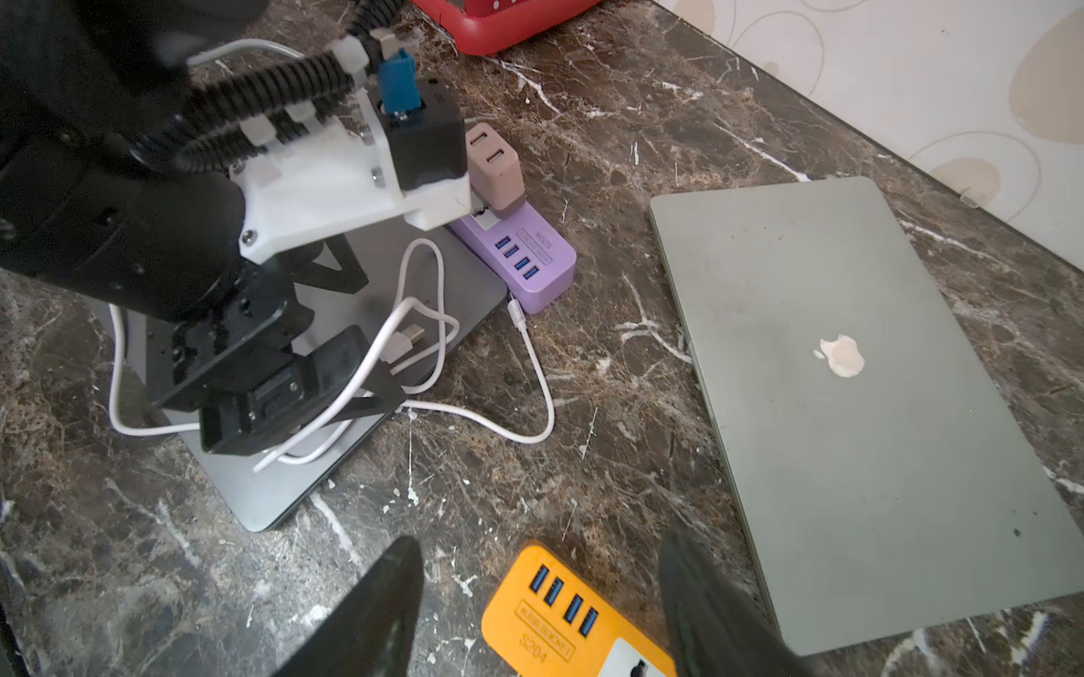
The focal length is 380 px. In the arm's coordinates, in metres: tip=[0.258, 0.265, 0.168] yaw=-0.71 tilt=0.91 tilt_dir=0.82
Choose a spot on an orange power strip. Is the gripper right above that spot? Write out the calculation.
Orange power strip: pixel (551, 626)
Going straight down, the gripper lands at: (525, 538)
Error right in the picture ≈ 0.014 m
Error up in the picture ≈ -0.037 m
Picture right, in the arm's axes = (cos(yaw), sin(yaw)) = (cos(-0.71), sin(-0.71)) = (0.758, -0.652)
Picture up, in the arm's axes = (-sin(yaw), cos(yaw)) = (0.652, 0.758)
Move = error right × picture right + error up × picture up = 0.014 × (0.758, -0.652) + (-0.037) × (0.652, 0.758) = (-0.014, -0.037) m
New position = tip + move = (0.258, 0.265) + (-0.014, -0.037) = (0.244, 0.228) m
Distance to move = √((-0.014)² + (-0.037)²) = 0.040 m
Lined up (within 0.02 m)? 0.040 ≥ 0.02, so no
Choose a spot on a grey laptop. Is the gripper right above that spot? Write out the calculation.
Grey laptop: pixel (909, 523)
Going straight down, the gripper lands at: (525, 538)
Error right in the picture ≈ 0.239 m
Error up in the picture ≈ 0.010 m
Picture right, in the arm's axes = (cos(yaw), sin(yaw)) = (cos(-0.71), sin(-0.71)) = (0.758, -0.652)
Picture up, in the arm's axes = (-sin(yaw), cos(yaw)) = (0.652, 0.758)
Move = error right × picture right + error up × picture up = 0.239 × (0.758, -0.652) + 0.010 × (0.652, 0.758) = (0.188, -0.148) m
New position = tip + move = (0.258, 0.265) + (0.188, -0.148) = (0.446, 0.117) m
Distance to move = √(0.188² + (-0.148)²) = 0.239 m
Lined up (within 0.02 m)? 0.239 ≥ 0.02, so no
